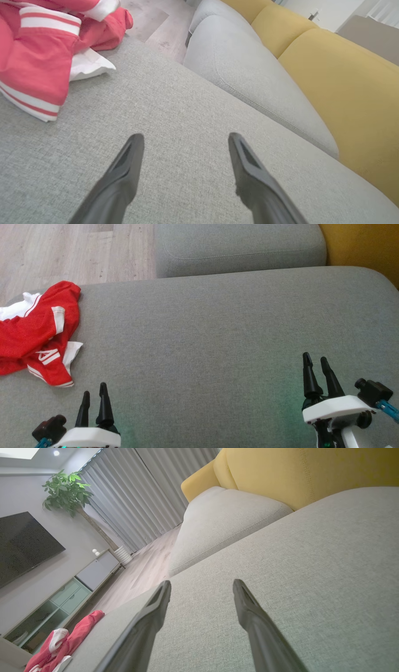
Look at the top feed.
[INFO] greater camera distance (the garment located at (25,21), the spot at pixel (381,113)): spot at pixel (381,113)
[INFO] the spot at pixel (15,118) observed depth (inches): 5.8
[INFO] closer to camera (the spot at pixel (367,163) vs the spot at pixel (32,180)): spot at pixel (32,180)
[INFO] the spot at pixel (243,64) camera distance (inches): 30.4
